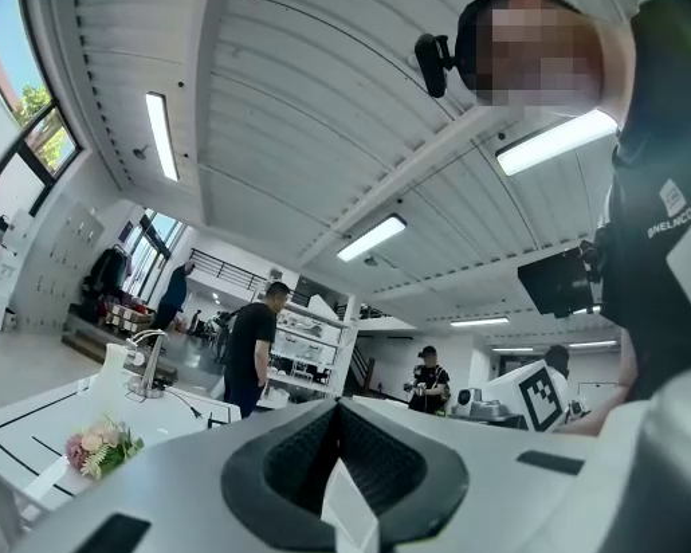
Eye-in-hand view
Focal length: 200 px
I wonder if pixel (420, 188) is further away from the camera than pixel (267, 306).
Yes
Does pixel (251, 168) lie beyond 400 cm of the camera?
No
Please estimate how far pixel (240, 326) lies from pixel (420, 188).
203 cm
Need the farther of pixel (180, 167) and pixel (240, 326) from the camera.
Pixel (180, 167)
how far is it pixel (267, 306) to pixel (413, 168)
164 cm
